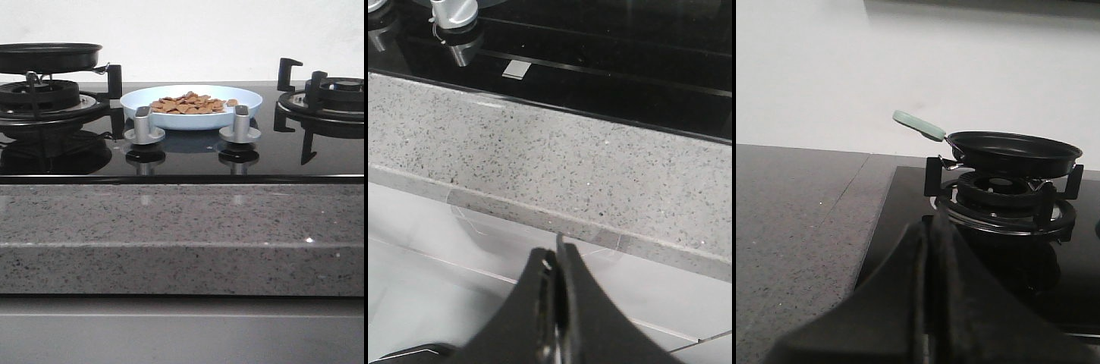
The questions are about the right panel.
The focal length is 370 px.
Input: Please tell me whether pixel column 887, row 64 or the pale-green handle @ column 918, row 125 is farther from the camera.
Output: pixel column 887, row 64
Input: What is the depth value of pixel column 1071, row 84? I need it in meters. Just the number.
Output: 0.699
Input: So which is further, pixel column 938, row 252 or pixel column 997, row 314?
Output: pixel column 938, row 252
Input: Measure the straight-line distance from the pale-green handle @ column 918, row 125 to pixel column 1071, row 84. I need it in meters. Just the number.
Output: 0.438
